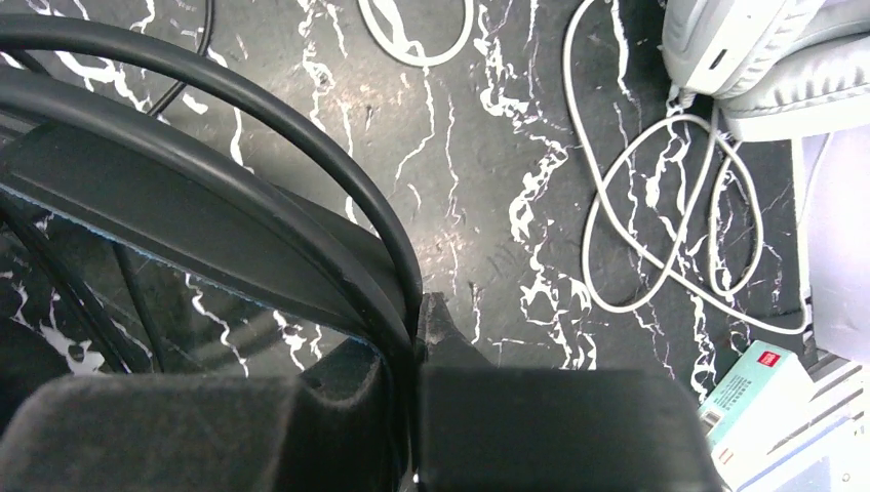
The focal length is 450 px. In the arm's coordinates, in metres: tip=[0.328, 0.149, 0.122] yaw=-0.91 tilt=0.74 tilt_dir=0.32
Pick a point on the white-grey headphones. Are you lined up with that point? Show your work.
White-grey headphones: at (772, 55)
Spot straight below the gripper: (363, 248)
Offset right in the image ≈ 0.212 m
Offset up in the image ≈ 0.102 m
Image right, in the arm's axes = (cos(yaw), sin(yaw)) = (cos(-0.91), sin(-0.91)) = (0.614, -0.790)
Image up, in the arm's axes = (-sin(yaw), cos(yaw)) = (0.790, 0.614)
Move = offset right · image right + offset up · image up = 0.212 · (0.614, -0.790) + 0.102 · (0.790, 0.614) = (0.211, -0.105) m
New position = tip + move = (0.328, 0.149) + (0.211, -0.105) = (0.539, 0.044) m
Distance to move = √(0.211² + (-0.105)²) = 0.236 m
Lined up (within 0.02 m)? 0.236 ≥ 0.02, so no
